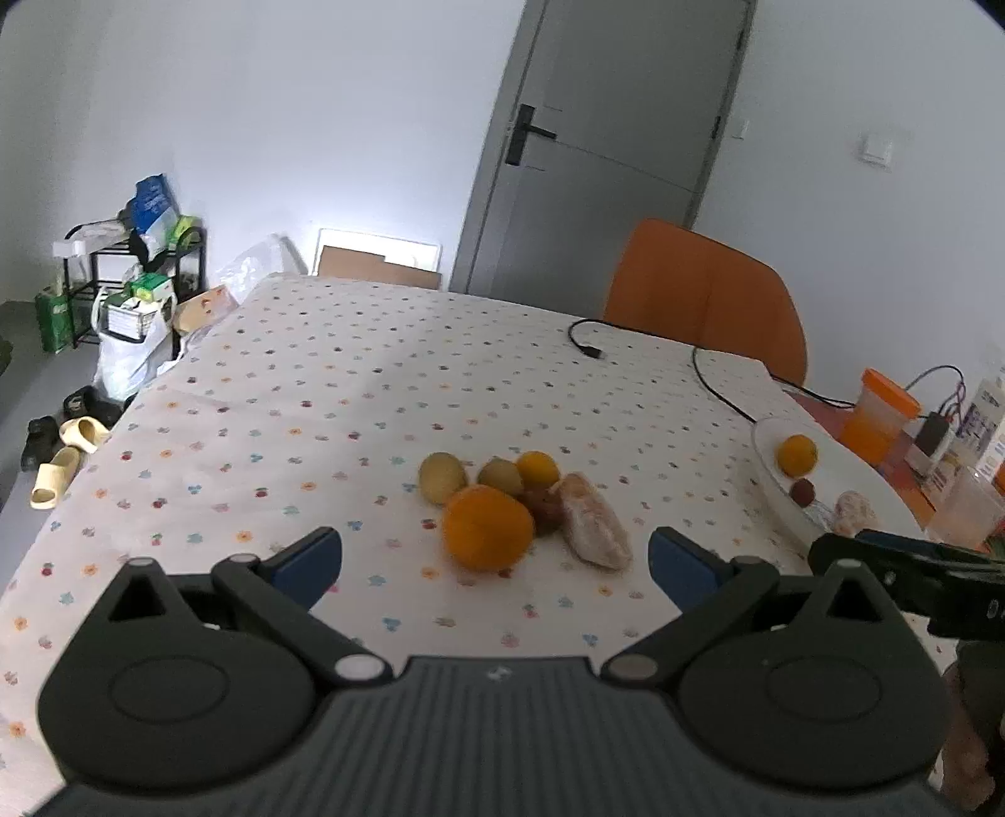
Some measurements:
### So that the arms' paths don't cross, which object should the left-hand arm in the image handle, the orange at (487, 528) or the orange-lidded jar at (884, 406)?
the orange

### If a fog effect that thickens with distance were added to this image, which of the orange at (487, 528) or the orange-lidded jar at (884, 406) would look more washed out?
the orange-lidded jar

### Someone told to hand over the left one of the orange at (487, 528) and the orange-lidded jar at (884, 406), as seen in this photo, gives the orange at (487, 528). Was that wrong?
no

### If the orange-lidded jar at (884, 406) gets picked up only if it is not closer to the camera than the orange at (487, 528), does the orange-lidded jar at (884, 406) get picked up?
yes

